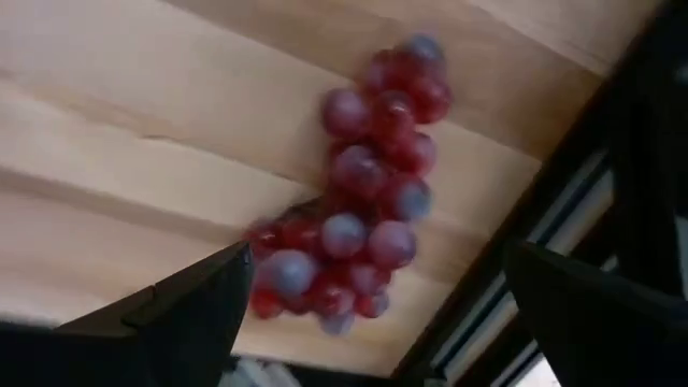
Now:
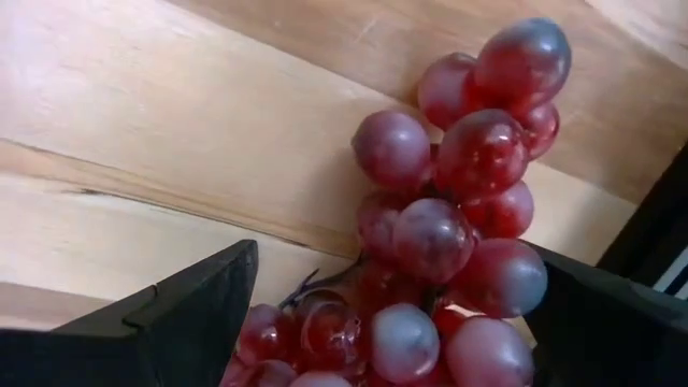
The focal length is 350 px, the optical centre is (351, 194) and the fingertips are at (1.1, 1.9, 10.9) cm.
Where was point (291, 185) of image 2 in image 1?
[284, 138]
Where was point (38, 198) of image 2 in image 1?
[121, 140]
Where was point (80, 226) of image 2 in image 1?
[148, 158]
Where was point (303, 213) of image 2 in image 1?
[291, 156]
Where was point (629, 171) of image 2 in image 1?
[531, 133]
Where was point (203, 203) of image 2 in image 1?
[226, 148]
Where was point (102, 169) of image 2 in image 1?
[161, 122]
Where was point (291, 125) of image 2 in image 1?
[282, 97]
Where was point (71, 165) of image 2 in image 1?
[140, 119]
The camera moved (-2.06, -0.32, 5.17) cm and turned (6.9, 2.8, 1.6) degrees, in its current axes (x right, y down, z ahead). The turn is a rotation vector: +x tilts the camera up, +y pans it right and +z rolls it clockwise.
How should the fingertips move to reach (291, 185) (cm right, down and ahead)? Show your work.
Same point in image 1: (284, 138)
Lens distortion: small
Corrected for the turn = (284, 138) rotated by (-6.9, -2.8, -1.6) degrees = (266, 182)
Disparity in x = 266 - 291 = -25 px
Pixels from centre = 266 - 351 = -85 px
Depth = (focal length × move right - pixels from centre × move ahead) / disparity = (350 × (-2.06) - (-85) × 5.17) / (-25) = (-721 - (-439.45)) / (-25) = -281.55 / (-25) = 11.3 cm
Right of the camera = (x - centre x) × depth / focal length = (291 - 351) × 11.3 / 350 = -1.9 cm
Down from the camera = (y - centre y) × depth / focal length = (185 - 194) × 11.3 / 350 = -0.3 cm
From the fingertips = (right, down, depth) - fingertips = (-1.9, -0.3, 11.3) - (1.1, 1.9, 10.9) = (-3.0, -2.2, 0.4) cm
Would closing now pinch that exact spot? no
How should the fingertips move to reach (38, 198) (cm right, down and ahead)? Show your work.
Same point in image 1: (121, 140)
Lens distortion: small
Corrected for the turn = (121, 140) rotated by (-6.9, -2.8, -1.6) degrees = (97, 188)
Disparity in x = 97 - 38 = 59 px
Pixels from centre = 97 - 351 = -254 px
Depth = (focal length × move right - pixels from centre × move ahead) / disparity = (350 × (-2.06) - (-254) × 5.17) / 59 = (-721 - (-1313.18)) / 59 = 592.18 / 59 = 10.0 cm
Right of the camera ≈ -9.1 cm
Down from the camera ≈ 0.1 cm
From the fingertips = (right, down, depth) - fingertips = (-9.1, 0.1, 10.0) - (1.1, 1.9, 10.9) = (-10.2, -1.8, -0.9) cm
Would closing now pinch that exact spot? no
